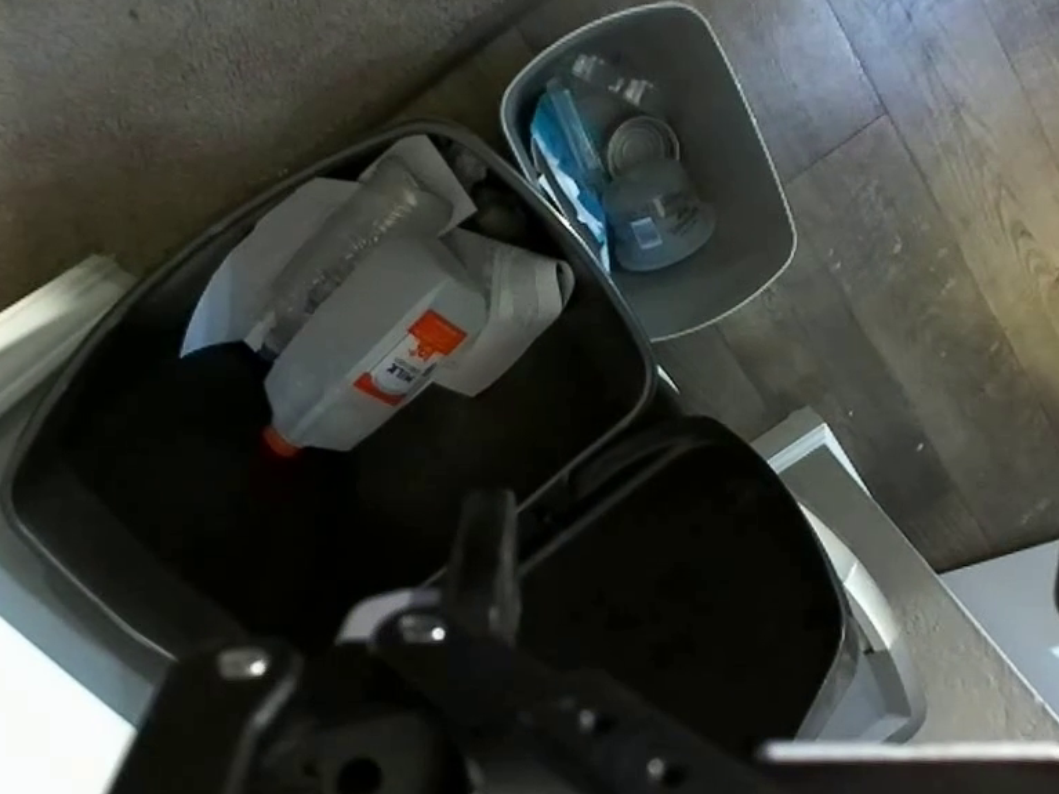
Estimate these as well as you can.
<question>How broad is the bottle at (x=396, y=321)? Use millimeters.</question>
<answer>119 millimeters</answer>
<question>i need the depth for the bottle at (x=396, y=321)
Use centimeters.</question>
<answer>92.6 centimeters</answer>
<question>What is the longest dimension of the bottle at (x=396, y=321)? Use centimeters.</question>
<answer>26.2 centimeters</answer>
